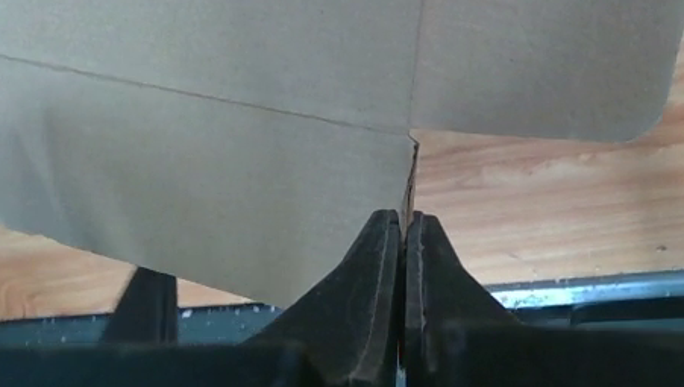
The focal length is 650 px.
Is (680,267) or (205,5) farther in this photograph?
(680,267)

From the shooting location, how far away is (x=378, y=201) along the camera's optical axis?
19.2cm

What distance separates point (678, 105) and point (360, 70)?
10.6 centimetres

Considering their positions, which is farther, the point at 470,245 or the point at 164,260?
the point at 470,245

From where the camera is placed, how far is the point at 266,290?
0.208 meters

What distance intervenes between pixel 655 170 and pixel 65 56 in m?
0.199

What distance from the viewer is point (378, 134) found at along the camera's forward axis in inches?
7.44

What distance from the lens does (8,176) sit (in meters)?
0.222

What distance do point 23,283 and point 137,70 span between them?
10.52 inches

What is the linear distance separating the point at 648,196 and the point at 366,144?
11.1 centimetres

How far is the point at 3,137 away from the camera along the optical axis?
21.9 centimetres

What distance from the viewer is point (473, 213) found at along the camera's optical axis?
0.854ft

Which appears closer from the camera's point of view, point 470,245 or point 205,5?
point 205,5

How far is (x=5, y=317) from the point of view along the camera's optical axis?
1.483ft

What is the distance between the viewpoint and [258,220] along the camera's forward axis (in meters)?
0.203

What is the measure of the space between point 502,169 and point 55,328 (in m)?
0.323

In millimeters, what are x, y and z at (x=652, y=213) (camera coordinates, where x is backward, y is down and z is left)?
(-230, 7, -114)

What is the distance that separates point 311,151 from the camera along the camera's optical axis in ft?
0.637

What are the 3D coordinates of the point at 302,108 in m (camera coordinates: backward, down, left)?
(-0.193, -0.025, 0.011)

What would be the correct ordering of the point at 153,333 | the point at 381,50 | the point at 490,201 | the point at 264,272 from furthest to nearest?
the point at 490,201 > the point at 153,333 > the point at 264,272 > the point at 381,50

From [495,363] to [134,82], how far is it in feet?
0.619

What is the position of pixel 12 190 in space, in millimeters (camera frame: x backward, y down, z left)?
(-223, -2, 107)

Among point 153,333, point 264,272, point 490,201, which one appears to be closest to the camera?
point 264,272
